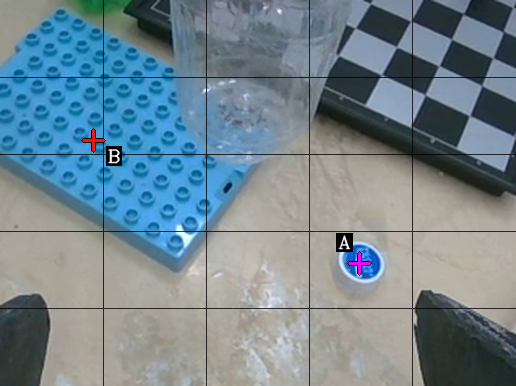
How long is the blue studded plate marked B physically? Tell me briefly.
I'd guess 18.6 cm.
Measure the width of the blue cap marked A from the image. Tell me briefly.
3.0 cm or so.
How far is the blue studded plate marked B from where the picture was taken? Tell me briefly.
40.9 cm from the camera.
